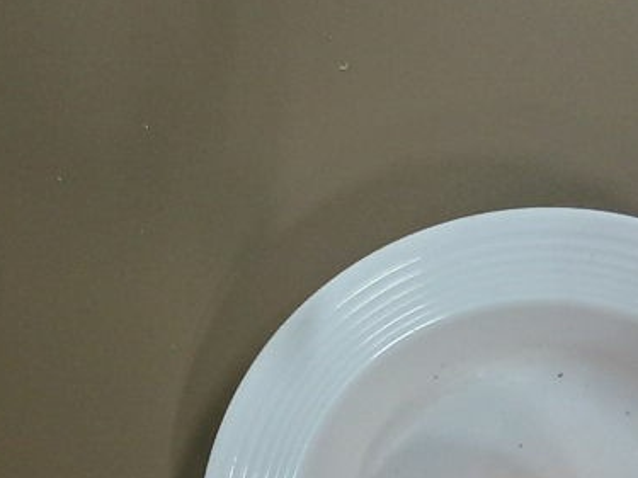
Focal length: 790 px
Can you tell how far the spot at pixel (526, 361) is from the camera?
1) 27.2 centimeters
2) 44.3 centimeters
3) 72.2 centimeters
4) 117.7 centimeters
1)
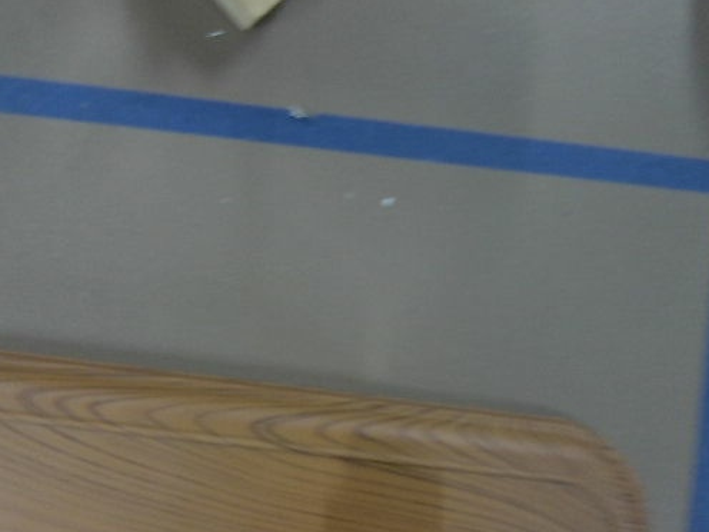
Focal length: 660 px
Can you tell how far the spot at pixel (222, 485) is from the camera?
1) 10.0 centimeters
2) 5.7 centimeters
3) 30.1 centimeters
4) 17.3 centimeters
4)
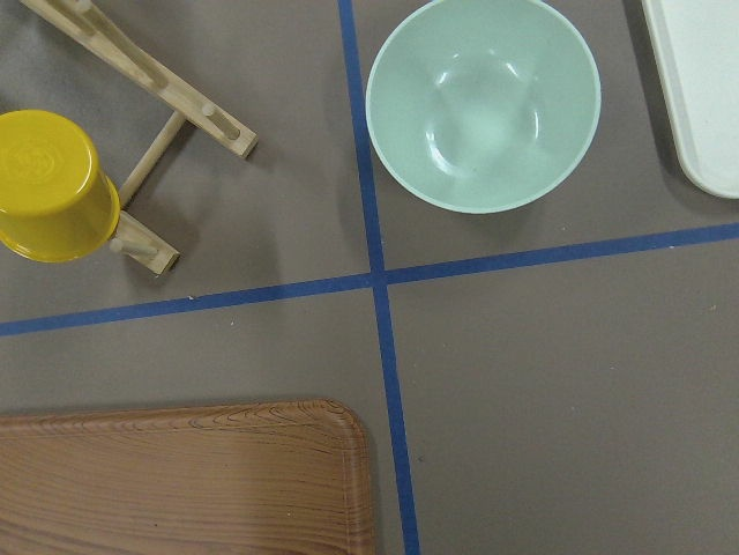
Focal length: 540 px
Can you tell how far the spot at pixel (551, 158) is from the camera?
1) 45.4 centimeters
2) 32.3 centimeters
2)
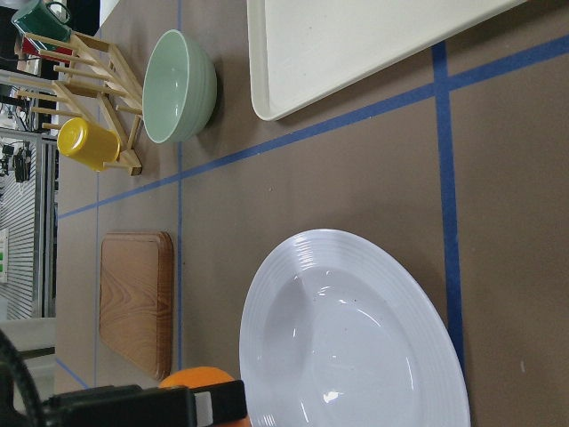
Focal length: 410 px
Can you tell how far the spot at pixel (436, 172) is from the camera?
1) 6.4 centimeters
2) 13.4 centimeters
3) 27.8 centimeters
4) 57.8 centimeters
3)
